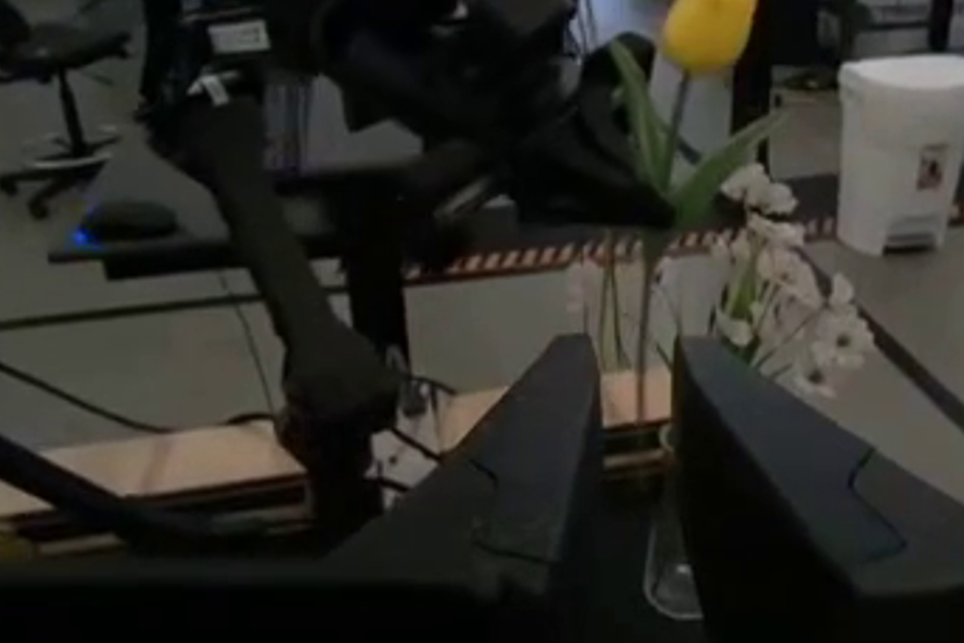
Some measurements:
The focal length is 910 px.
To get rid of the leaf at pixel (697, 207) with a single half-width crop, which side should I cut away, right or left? right
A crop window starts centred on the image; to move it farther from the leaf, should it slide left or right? left
